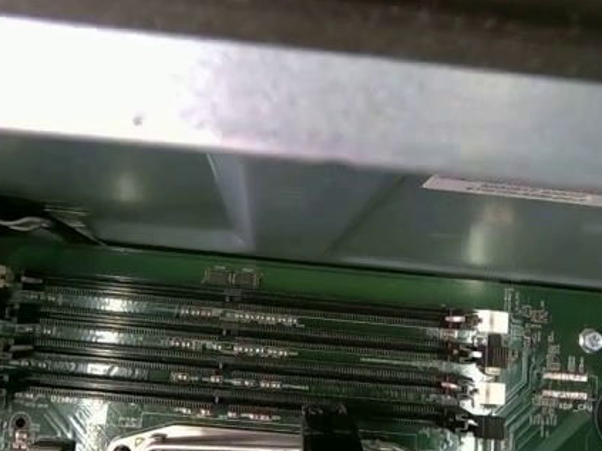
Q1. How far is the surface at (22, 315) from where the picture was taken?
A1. Estimated at 17 cm.

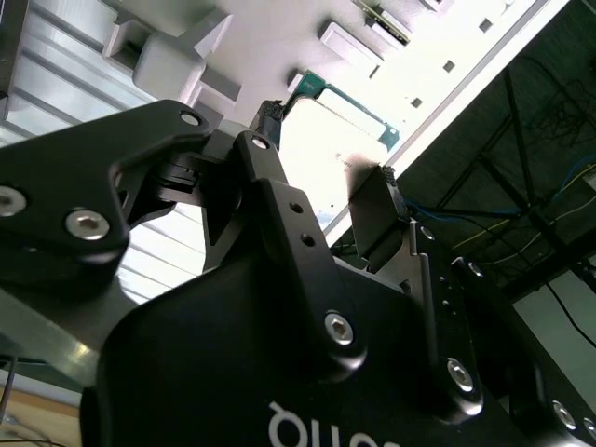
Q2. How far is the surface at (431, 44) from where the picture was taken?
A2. Estimated at 31 cm.

